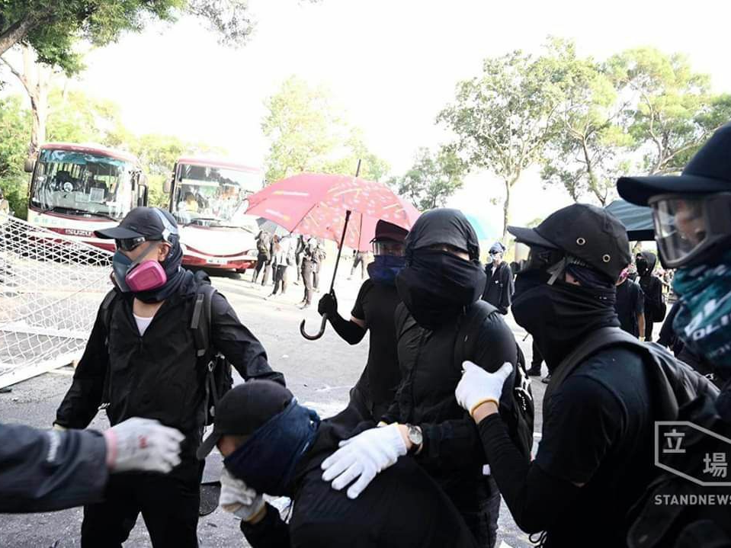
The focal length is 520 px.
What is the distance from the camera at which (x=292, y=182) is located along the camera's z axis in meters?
4.08

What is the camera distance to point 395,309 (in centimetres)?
274

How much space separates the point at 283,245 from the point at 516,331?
5914 mm

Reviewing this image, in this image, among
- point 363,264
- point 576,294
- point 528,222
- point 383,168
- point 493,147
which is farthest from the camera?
point 383,168

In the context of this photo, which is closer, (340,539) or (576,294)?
(340,539)

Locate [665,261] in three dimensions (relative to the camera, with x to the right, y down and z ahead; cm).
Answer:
(69, -3, 119)

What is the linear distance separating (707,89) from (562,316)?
26.3m

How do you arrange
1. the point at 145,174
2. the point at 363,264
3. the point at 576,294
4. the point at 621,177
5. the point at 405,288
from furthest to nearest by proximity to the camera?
the point at 363,264, the point at 145,174, the point at 405,288, the point at 576,294, the point at 621,177

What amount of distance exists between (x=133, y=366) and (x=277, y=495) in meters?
1.11

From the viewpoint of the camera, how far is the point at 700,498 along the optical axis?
1.06 meters

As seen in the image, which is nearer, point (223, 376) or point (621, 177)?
point (621, 177)

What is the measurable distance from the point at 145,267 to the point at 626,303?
4.86 meters

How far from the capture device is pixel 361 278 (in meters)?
20.2

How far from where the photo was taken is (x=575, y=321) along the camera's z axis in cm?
152

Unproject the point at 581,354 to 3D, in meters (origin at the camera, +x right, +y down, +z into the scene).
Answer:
(0.60, 0.22, 1.43)

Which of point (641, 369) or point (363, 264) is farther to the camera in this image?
point (363, 264)

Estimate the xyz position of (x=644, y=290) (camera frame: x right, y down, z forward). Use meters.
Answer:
(3.48, 0.21, 6.46)

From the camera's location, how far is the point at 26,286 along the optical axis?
6.75 m

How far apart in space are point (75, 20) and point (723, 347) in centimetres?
1075

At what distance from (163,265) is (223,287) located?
445 inches

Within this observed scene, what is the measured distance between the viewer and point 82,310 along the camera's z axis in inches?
275

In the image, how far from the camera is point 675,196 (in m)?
1.15

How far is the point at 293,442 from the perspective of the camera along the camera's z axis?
4.74 ft
